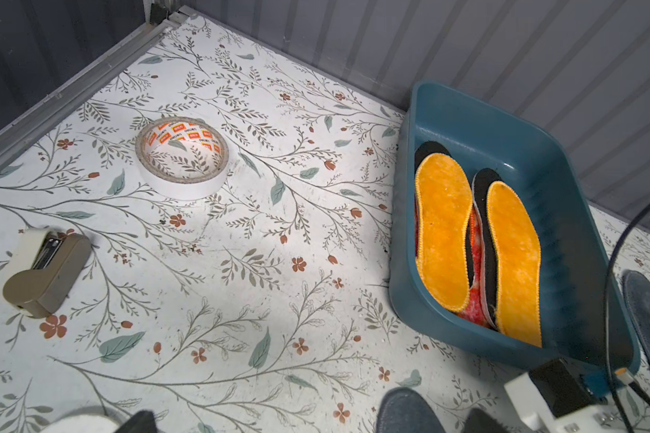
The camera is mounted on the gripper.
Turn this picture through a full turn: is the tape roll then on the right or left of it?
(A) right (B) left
B
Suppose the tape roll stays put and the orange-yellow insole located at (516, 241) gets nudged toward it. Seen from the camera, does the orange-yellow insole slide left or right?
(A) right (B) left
B
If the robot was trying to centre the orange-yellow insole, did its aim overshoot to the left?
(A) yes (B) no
A
